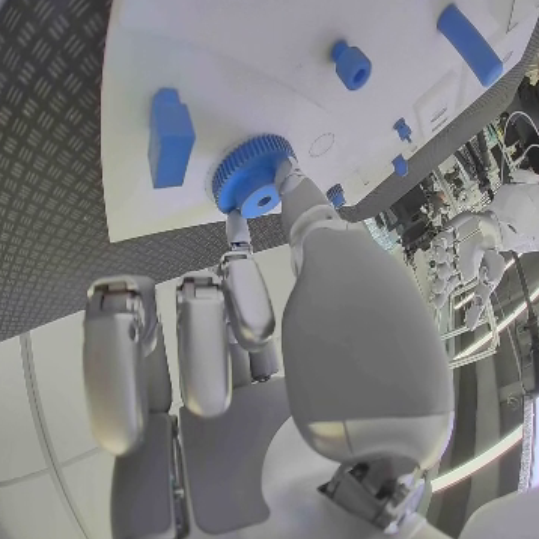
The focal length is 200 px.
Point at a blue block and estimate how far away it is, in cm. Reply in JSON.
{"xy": [170, 125], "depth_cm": 5.4}
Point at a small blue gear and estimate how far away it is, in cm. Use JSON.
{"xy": [244, 181], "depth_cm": 11.9}
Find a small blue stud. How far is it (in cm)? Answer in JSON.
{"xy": [351, 65], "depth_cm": 6.2}
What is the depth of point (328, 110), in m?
0.119
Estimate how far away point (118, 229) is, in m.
0.107
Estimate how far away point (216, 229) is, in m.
0.195
